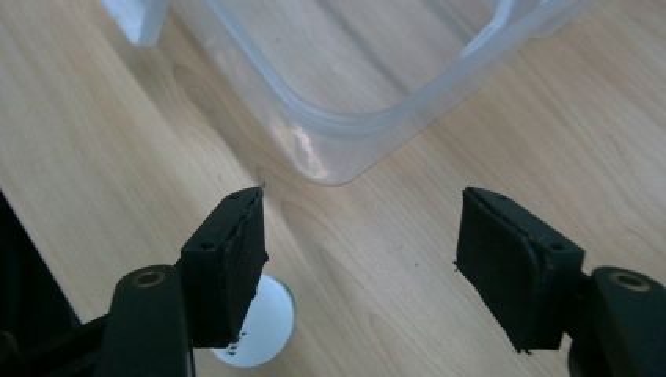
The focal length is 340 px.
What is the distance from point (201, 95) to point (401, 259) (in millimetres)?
175

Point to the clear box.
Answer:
(346, 148)

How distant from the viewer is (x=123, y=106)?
230 mm

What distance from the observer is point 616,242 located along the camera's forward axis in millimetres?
232

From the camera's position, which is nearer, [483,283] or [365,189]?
[483,283]

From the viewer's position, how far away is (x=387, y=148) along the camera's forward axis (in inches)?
9.27

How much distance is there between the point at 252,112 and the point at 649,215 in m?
0.29

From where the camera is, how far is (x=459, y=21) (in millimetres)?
273

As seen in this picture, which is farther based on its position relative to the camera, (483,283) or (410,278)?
(410,278)

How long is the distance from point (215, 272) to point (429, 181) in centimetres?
18.8

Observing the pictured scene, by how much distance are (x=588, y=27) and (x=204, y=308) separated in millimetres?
358

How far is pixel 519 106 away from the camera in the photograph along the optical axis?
25.6 cm

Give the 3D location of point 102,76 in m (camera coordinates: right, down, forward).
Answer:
(-0.159, -0.077, 0.234)

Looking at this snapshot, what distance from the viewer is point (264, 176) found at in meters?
0.22

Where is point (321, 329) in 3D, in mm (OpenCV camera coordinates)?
(-7, 83, 201)

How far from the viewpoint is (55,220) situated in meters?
0.21

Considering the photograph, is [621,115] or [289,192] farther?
[621,115]

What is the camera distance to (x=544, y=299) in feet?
0.22
